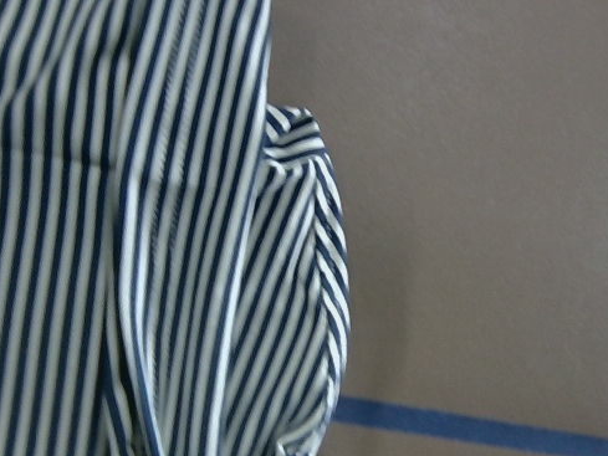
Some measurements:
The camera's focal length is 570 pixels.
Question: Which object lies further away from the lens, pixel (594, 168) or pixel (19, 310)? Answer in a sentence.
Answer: Of pixel (594, 168) and pixel (19, 310), the one sitting further away is pixel (594, 168).

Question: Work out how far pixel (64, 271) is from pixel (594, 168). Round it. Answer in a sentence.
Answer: In the real scene, pixel (64, 271) and pixel (594, 168) are separated by 21 cm, point to point.

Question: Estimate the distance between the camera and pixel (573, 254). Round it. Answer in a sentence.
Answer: Looking through the camera, pixel (573, 254) is about 24 cm away.

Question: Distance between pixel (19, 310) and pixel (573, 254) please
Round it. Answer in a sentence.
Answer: The straight-line distance between pixel (19, 310) and pixel (573, 254) is 21 cm.

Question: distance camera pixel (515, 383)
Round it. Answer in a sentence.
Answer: The depth at pixel (515, 383) is 22 cm.

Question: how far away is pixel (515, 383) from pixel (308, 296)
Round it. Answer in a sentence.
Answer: From pixel (308, 296) to pixel (515, 383) it is 9 cm.

